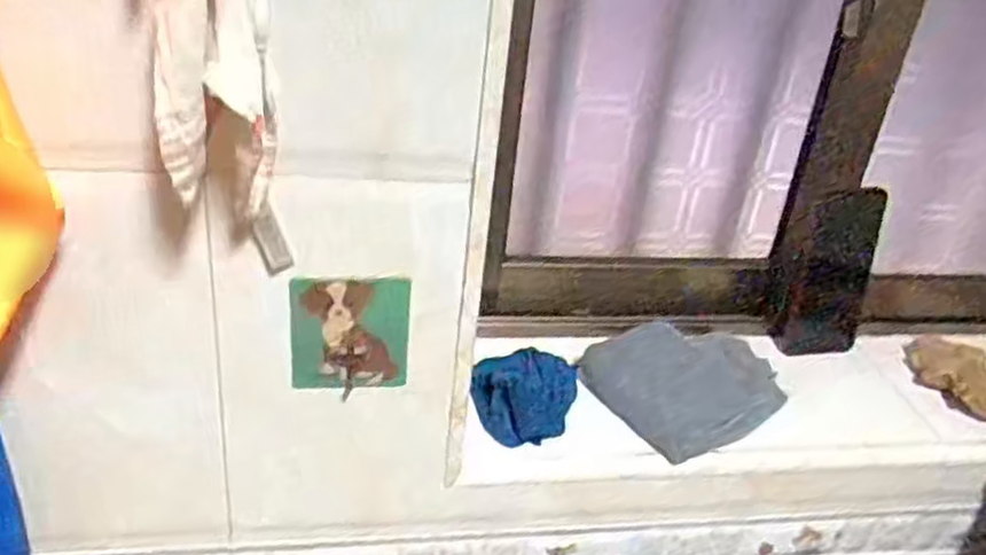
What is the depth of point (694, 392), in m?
0.715
